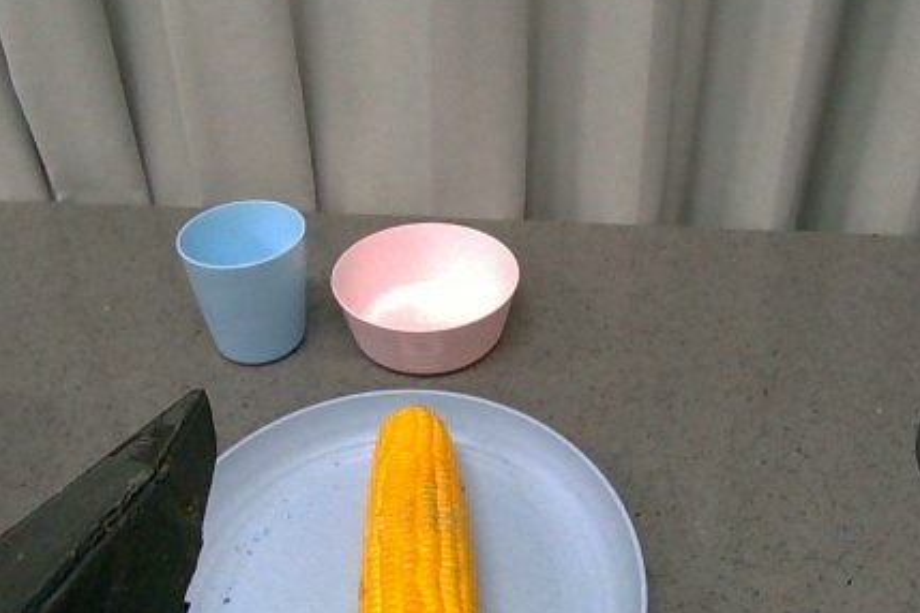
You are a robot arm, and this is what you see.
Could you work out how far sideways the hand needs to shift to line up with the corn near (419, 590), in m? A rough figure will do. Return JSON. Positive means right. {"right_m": -0.03}
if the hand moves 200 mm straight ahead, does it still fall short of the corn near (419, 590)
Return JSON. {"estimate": false}
